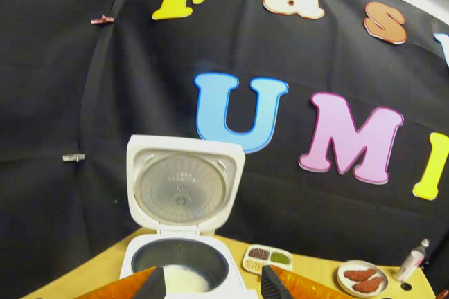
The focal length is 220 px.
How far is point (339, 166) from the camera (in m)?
0.673
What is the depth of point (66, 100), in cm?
73.6
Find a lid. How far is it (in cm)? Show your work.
Pixel: (183, 169)
Edges: (127, 181), (238, 187)
Span in pixels = sqrt((238 - 127)^2 + (187 - 181)^2) = 111 px
True span: about 24.2 cm
Depth = focal length * true span / span in pixels = 220 * 24.2 / 111 = 48.0 cm
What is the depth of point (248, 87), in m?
0.718
